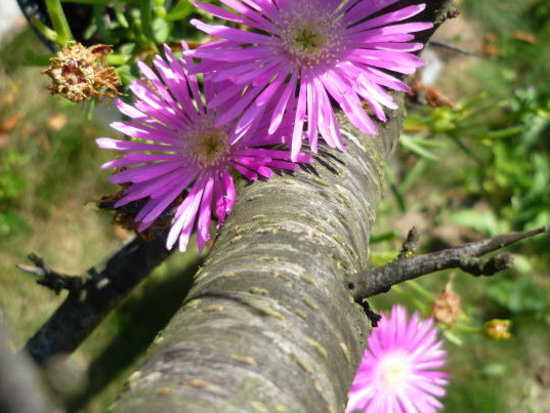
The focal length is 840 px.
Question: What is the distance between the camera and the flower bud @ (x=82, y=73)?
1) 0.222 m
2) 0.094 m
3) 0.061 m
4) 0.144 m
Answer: 1

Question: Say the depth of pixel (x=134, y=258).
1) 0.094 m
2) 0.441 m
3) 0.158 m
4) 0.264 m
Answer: 4

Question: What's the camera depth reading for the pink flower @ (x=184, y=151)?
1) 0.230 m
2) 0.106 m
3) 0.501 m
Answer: 1

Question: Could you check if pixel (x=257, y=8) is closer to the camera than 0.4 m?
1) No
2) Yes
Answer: 2

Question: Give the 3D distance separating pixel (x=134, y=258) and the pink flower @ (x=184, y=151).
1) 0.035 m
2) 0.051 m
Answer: 2

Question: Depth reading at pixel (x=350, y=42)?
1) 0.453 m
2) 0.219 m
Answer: 2

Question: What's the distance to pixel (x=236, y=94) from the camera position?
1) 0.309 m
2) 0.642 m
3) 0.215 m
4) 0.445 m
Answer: 3

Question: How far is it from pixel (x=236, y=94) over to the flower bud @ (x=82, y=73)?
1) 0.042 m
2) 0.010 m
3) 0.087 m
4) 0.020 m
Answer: 1

